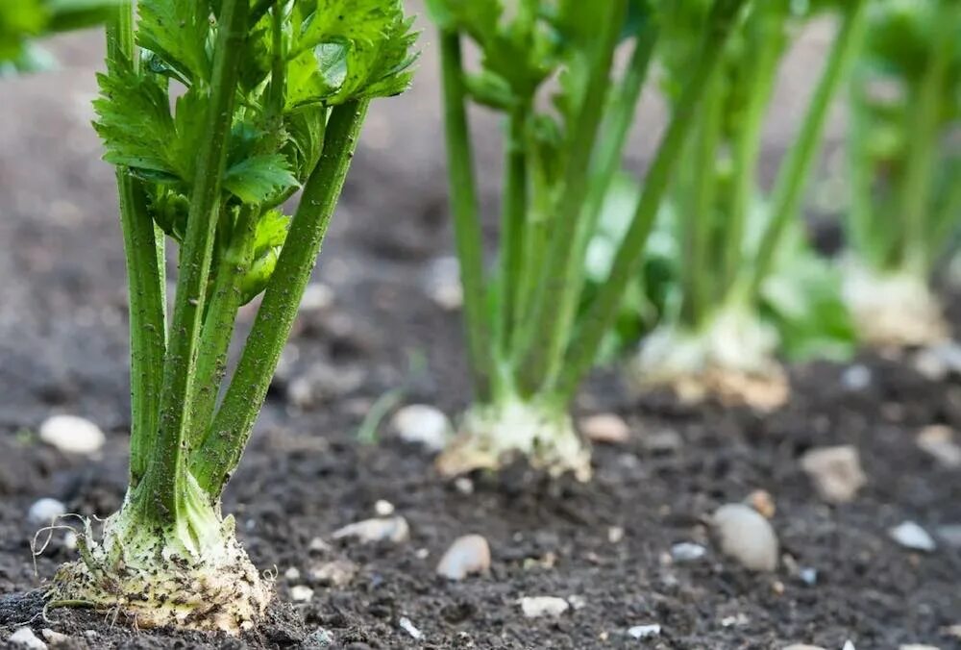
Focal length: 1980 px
[request] Find out if the white pebble at <377, 530> is farther than 2000 millimetres from the camera
[a] No [b] Yes
[reply] a
[request] Check: the spot at <268, 250> nearer than 500 millimetres to camera?
[a] No [b] Yes
[reply] a
[request] how far away is the spot at <259, 250> from the camera in this shot
[a] 2261 millimetres [b] 3810 millimetres [c] 796 millimetres [d] 1341 millimetres
[reply] c
[request] The spot at <502, 513> — depth?
[a] 1827 millimetres [b] 1008 millimetres
[reply] b
[request] what depth is the spot at <894, 444> at
[a] 2022 millimetres [b] 1246 millimetres [c] 767 millimetres
[reply] b
[request] Estimate how far the spot at <259, 250> lies from the white pebble at <377, 530> in the physical scene.
[a] 214 millimetres [b] 453 millimetres
[reply] a
